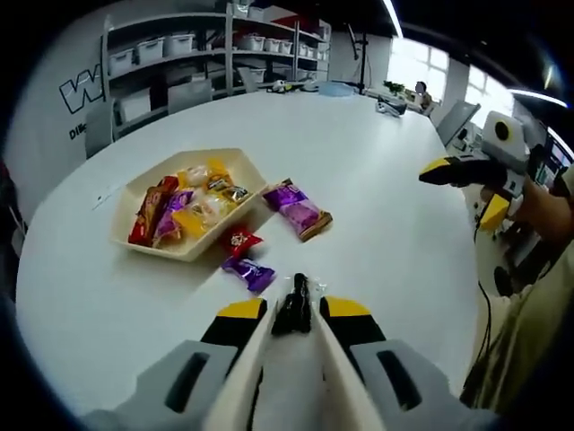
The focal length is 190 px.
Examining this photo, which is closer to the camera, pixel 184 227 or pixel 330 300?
pixel 330 300

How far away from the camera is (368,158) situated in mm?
342

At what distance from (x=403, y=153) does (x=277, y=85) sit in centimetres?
98.3

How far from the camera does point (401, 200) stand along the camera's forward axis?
246mm

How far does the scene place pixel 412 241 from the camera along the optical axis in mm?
191

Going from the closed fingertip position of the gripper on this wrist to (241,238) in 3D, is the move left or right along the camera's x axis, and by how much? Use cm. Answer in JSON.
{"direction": "left", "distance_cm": 4.2}

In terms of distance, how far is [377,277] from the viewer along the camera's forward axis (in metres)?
0.159

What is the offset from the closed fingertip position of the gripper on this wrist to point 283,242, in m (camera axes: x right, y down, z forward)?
(-0.004, -0.023, 0.063)

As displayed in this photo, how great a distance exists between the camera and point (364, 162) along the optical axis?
0.327 meters

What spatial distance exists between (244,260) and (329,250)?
82 millimetres

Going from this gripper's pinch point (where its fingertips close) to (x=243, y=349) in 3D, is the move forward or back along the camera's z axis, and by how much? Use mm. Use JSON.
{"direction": "back", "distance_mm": 66}

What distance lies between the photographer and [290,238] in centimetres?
19.2

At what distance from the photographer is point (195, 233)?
0.163 metres

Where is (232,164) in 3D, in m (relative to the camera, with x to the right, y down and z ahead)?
(-0.088, -0.077, 0.271)

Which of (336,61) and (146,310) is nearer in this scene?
(146,310)

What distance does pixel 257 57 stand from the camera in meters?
2.358

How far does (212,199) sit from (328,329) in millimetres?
167

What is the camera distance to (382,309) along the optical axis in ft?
0.443

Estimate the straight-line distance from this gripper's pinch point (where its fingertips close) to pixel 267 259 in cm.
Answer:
5.3

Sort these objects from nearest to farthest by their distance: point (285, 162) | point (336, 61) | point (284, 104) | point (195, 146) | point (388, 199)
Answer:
1. point (388, 199)
2. point (285, 162)
3. point (195, 146)
4. point (284, 104)
5. point (336, 61)

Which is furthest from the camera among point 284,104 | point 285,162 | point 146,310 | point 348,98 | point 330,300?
point 348,98

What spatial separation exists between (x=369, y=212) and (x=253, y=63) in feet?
11.351

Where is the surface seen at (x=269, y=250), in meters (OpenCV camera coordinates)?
(-0.021, 0.034, 0.180)

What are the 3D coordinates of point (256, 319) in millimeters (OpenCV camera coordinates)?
(-17, 50, 81)

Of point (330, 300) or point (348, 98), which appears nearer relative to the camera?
point (330, 300)

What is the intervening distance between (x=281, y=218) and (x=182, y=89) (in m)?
1.918

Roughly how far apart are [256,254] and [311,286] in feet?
0.200
